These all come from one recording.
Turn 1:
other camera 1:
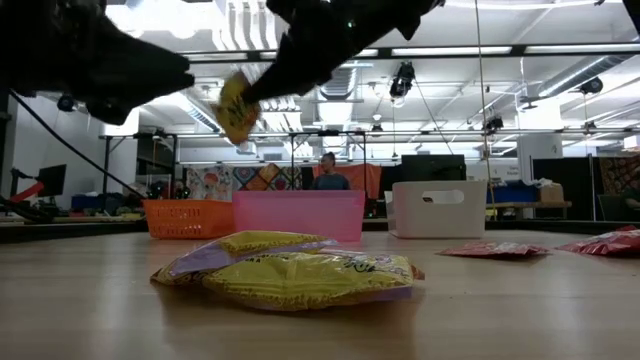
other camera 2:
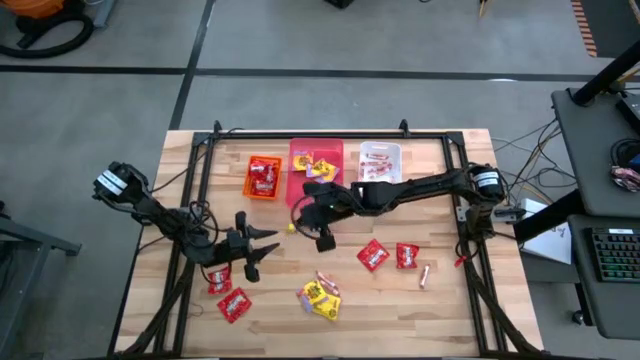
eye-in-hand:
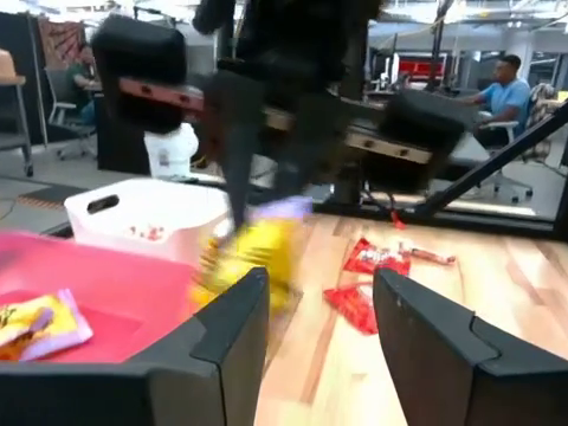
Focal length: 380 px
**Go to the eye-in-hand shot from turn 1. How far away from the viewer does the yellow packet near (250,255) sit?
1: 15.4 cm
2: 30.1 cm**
1

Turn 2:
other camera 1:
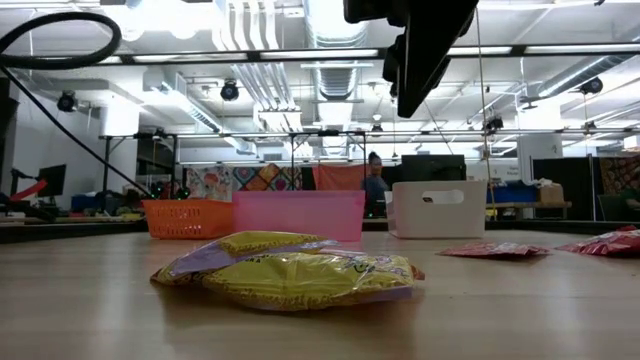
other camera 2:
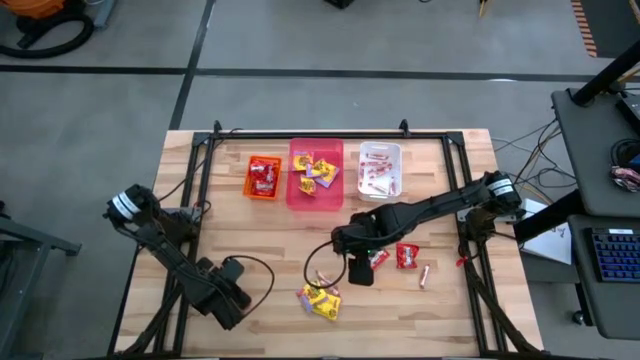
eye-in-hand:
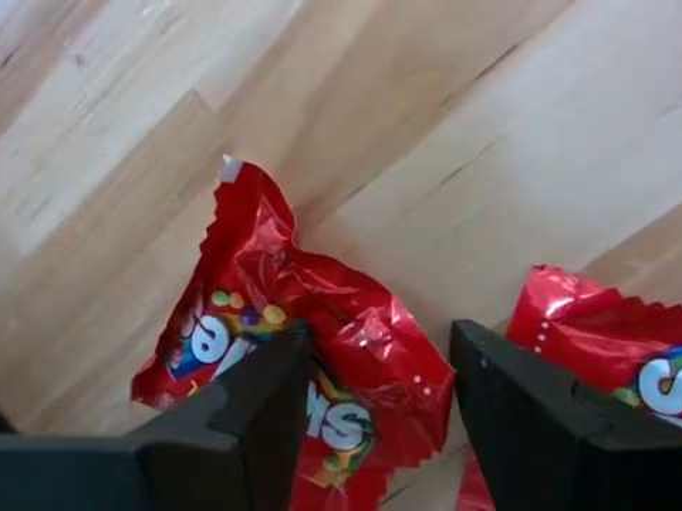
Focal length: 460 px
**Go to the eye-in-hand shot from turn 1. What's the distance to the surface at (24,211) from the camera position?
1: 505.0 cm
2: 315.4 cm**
2

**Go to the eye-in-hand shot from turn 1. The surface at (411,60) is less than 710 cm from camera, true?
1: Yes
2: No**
1

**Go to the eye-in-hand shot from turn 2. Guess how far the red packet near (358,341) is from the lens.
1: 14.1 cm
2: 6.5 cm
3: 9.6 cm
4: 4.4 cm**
3

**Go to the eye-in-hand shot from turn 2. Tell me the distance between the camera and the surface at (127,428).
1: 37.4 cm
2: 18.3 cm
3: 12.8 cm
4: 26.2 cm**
3

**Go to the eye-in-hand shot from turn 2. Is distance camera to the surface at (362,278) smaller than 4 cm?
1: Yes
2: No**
2

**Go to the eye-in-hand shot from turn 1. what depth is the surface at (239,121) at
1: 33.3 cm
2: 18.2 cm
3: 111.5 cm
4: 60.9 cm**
2

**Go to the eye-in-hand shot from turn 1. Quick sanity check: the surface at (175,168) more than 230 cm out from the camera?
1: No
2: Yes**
2

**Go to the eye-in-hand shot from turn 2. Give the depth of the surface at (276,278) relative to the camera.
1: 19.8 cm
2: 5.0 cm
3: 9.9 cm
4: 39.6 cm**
3

